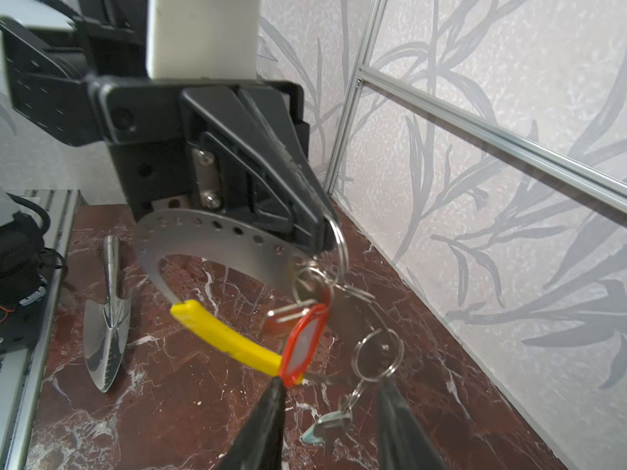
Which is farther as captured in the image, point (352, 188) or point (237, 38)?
point (352, 188)

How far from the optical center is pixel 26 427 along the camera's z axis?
341mm

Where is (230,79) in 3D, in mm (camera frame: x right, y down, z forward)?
(-42, -75, 139)

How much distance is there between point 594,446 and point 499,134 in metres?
0.53

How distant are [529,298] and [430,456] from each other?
59.1 centimetres

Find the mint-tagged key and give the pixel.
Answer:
(327, 425)

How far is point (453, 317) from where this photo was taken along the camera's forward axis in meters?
0.63

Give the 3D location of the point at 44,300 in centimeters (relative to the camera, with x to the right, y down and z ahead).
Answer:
(-44.1, 10.2, 45.9)

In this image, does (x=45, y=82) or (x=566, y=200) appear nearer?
(x=45, y=82)

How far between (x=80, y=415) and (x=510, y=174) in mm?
782

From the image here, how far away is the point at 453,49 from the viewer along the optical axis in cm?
57.2

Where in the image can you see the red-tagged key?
(305, 346)

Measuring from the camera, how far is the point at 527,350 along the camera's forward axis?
0.50 meters

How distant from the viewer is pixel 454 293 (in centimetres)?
62.5

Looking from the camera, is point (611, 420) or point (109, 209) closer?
point (611, 420)

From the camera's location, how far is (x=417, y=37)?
0.65m

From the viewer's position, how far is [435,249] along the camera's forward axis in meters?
0.66

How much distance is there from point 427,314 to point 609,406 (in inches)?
12.44

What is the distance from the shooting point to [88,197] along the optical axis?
2.347ft
